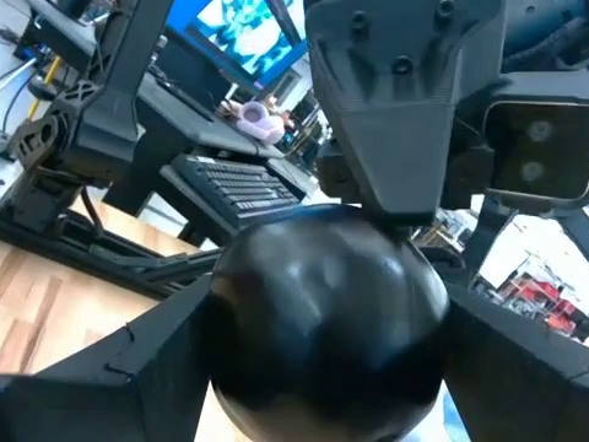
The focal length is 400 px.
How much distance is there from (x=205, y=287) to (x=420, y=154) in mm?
60

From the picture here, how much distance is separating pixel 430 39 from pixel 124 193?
0.696 meters

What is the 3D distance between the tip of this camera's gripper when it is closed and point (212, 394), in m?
0.349

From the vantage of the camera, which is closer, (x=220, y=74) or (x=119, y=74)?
(x=119, y=74)

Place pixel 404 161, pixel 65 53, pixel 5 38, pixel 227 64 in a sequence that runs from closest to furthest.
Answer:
pixel 404 161 < pixel 65 53 < pixel 227 64 < pixel 5 38

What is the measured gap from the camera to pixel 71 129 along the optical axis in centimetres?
34.8

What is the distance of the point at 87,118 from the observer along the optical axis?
1.152 feet

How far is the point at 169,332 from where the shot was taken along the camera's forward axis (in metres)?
0.072

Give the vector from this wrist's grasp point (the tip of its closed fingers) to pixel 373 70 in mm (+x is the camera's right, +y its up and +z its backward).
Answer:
(16, 66, -12)

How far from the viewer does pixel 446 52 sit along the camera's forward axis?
11.5 cm

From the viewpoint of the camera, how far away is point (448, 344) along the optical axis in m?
0.089

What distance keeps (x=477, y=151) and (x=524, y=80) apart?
3.3 centimetres

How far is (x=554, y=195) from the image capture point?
6.66 inches

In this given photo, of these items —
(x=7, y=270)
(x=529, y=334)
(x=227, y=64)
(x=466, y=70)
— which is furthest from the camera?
(x=227, y=64)

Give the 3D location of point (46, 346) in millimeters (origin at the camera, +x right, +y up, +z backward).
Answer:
(-209, -106, -327)

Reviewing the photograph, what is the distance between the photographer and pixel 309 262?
79mm

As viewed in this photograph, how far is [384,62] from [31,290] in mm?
383

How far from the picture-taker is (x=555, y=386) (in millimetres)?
61

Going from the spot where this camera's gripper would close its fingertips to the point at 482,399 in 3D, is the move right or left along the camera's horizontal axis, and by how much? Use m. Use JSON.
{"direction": "right", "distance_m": 0.030}

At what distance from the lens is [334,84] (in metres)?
0.113

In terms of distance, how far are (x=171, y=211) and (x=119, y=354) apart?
0.694 metres

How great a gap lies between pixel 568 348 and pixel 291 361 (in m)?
0.048

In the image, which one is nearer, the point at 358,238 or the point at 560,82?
the point at 358,238

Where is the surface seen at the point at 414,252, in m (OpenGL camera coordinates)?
(0.027, -0.007, -0.089)

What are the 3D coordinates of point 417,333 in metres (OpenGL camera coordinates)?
(0.024, -0.022, -0.079)

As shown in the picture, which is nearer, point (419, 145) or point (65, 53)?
point (419, 145)

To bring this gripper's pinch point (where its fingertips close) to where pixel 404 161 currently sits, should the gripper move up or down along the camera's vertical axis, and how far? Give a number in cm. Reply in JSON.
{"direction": "up", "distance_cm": 3.4}
